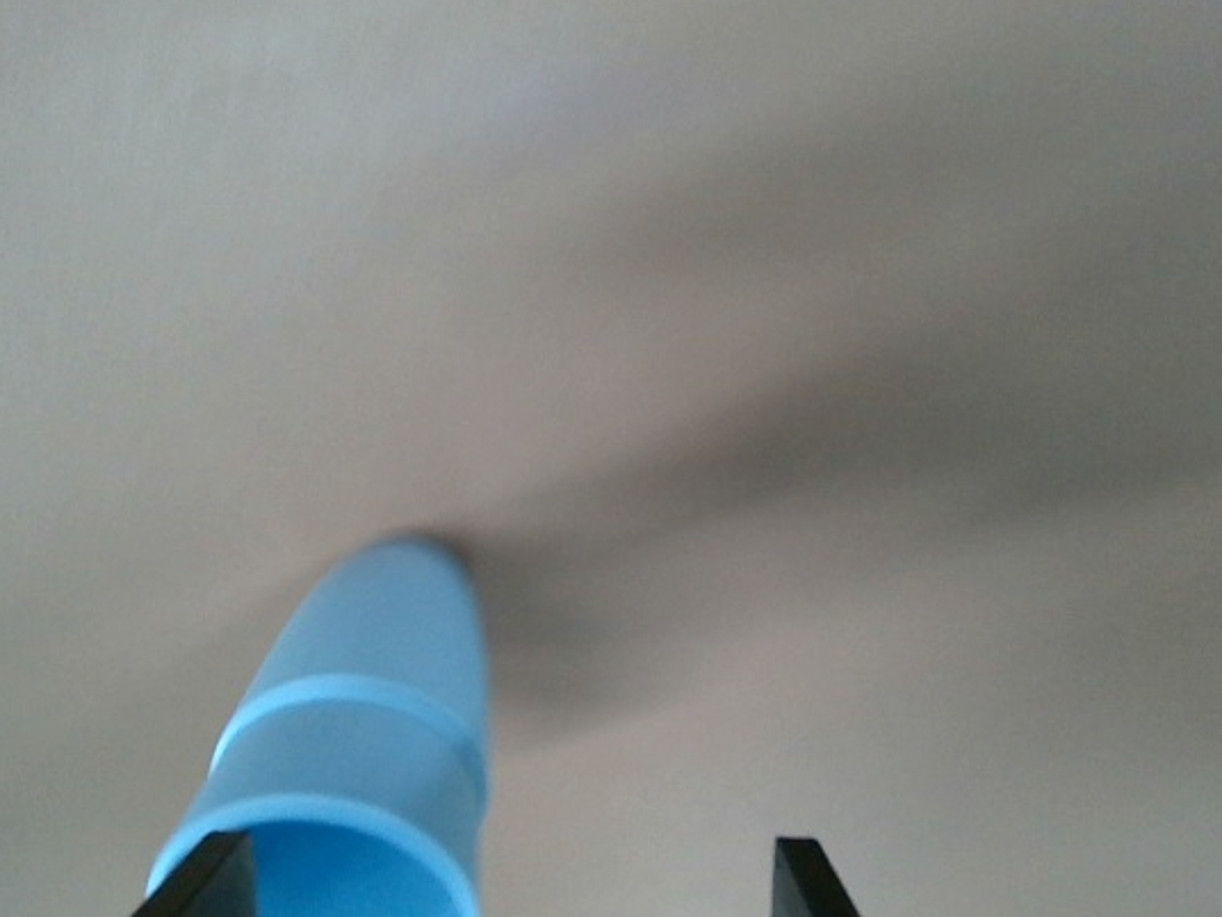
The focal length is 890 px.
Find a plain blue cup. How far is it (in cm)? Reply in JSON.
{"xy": [349, 763], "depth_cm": 19.7}
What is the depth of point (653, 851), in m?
0.410
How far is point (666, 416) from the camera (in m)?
0.314
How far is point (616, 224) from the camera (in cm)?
28.4
